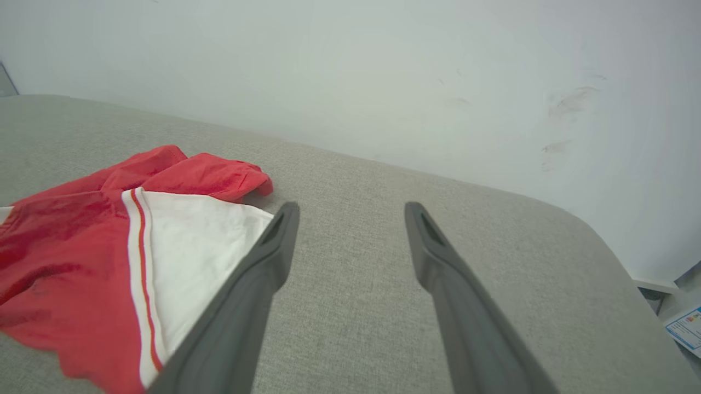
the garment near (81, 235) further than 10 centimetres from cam Yes.
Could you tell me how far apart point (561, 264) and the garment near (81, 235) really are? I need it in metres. 0.475 metres.
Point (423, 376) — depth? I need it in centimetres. 18.8 centimetres.
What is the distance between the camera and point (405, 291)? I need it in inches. 9.4 inches.
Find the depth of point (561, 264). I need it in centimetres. 30.0 centimetres.
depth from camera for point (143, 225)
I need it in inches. 8.9 inches.
